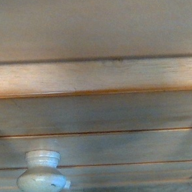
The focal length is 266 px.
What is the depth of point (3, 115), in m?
0.089
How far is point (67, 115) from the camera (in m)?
0.088
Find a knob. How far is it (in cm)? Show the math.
Pixel: (40, 173)
Edge pixels: (16, 182), (57, 167)
Size in pixels = sqrt((57 - 16)**2 + (182 - 167)**2) = 44 px
True size ~ 1.9 cm
Distance from the camera = focal length * true size / size in pixels = 266 * 1.9 / 44 = 11.5 cm
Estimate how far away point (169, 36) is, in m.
0.070
